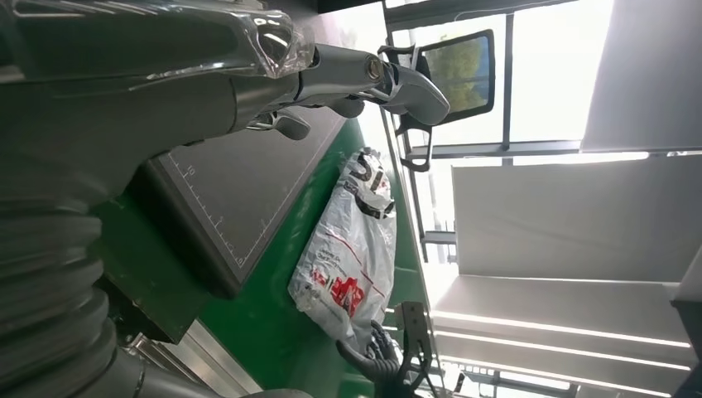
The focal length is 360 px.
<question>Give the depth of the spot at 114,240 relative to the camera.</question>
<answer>268 mm.</answer>
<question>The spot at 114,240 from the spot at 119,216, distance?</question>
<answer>18 mm.</answer>
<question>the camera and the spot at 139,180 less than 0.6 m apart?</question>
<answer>Yep.</answer>
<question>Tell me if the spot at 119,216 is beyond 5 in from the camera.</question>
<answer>Yep.</answer>
